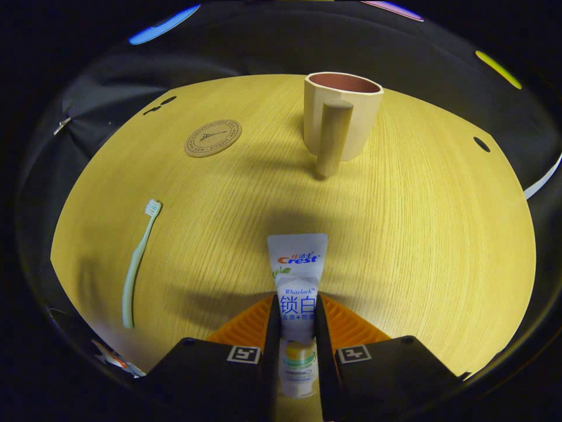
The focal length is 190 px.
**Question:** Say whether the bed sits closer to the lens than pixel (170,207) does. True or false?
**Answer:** I can't find the bed in this picture.

**Question:** Give the pixel coordinates of a beige handled cup.
**Answer:** (342,120)

**Question:** I'd like to know which is nearer the camera: pixel (234,151) or pixel (440,259).
**Answer:** Pixel (440,259).

**Question:** In this image, which is closer: pixel (348,337) or pixel (394,251)?
**Answer:** Pixel (348,337).

**Question:** Find a white toothpaste tube. Give the pixel, then the depth in inches.
**Answer:** (295,293), 4.7in

